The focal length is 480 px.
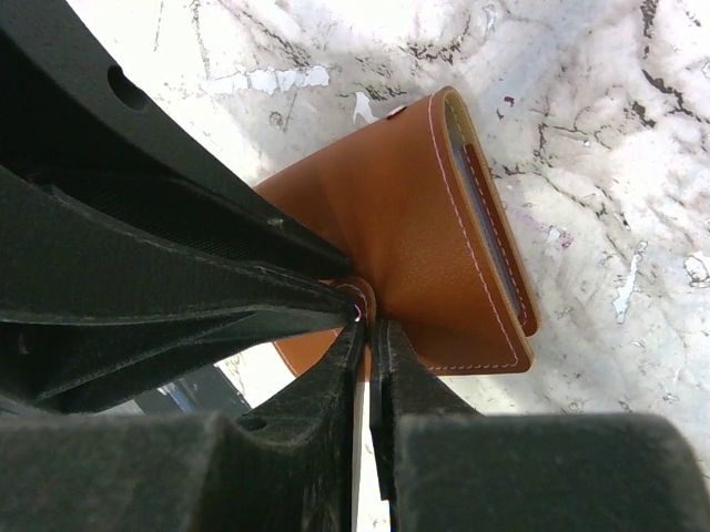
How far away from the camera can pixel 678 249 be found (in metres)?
0.106

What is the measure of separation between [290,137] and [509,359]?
0.104 metres

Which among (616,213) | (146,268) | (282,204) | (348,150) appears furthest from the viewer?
(282,204)

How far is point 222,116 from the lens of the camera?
186 mm

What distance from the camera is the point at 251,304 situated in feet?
0.357

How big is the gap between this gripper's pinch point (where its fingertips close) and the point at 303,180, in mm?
51

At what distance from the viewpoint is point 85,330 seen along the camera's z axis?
4.32 inches

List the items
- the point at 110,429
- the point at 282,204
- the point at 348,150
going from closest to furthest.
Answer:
the point at 110,429 < the point at 348,150 < the point at 282,204

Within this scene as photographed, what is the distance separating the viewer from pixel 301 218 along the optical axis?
0.511 ft

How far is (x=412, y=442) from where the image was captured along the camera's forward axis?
3.2cm

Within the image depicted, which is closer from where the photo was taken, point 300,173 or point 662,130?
point 662,130

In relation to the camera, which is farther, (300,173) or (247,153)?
(247,153)

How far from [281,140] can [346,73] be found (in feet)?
0.126

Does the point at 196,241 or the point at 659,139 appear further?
the point at 196,241

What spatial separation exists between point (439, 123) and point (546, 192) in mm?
33

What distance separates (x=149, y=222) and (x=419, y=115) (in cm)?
6.9

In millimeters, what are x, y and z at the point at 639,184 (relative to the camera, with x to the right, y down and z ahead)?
(66, -19, 107)

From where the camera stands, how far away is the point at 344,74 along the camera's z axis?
146 mm

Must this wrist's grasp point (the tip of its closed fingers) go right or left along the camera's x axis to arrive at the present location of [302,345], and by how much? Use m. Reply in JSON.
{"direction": "left", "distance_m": 0.025}

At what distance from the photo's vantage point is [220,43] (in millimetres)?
173

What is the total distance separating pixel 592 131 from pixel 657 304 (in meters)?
0.046

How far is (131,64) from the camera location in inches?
8.24

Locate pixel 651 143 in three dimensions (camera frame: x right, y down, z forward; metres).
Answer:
(0.066, -0.027, 0.102)

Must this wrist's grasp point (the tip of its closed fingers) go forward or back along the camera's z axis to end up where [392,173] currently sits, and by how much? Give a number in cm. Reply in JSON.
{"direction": "back", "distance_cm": 2.2}

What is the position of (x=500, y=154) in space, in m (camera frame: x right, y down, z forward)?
(0.039, -0.030, 0.125)

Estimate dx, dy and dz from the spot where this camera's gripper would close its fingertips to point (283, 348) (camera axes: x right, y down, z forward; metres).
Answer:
(-0.033, 0.013, 0.039)

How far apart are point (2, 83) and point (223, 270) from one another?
4.7cm
